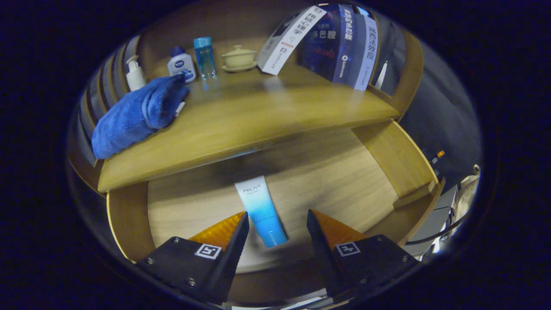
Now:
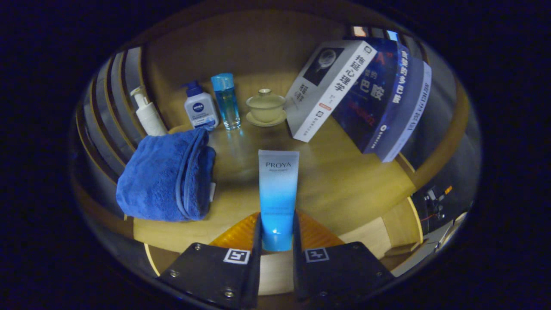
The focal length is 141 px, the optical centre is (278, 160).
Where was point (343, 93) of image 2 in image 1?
[302, 36]
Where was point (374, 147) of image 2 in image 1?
[342, 76]
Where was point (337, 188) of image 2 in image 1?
[306, 97]
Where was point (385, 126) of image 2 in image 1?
[345, 57]
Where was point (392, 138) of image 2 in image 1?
[356, 67]
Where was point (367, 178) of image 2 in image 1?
[339, 95]
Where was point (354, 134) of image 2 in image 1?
[321, 72]
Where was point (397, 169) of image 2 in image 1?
[372, 97]
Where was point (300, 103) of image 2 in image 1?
[268, 50]
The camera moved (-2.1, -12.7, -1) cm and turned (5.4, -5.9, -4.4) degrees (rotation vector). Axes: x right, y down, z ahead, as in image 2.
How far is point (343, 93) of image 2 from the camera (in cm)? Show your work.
Match in image 1: (302, 36)
Lens distortion: too large to triangulate
Depth by eye ≈ 17.6 cm
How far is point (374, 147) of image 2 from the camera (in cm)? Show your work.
Match in image 1: (342, 76)
Lens distortion: too large to triangulate
Depth by eye ≈ 22.3 cm
